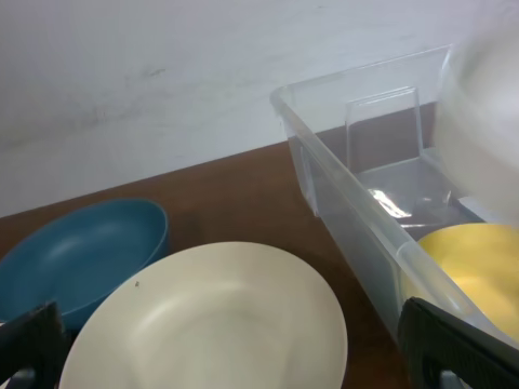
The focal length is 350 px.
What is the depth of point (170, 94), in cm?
56.0
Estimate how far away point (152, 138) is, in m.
0.59
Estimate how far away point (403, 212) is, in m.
0.38
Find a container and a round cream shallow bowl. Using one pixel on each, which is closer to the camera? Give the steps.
Container: at (356, 113), depth ≈ 44.0 cm
Round cream shallow bowl: at (224, 319), depth ≈ 31.2 cm
Compare the depths: 31.2 < 44.0
Closer: round cream shallow bowl
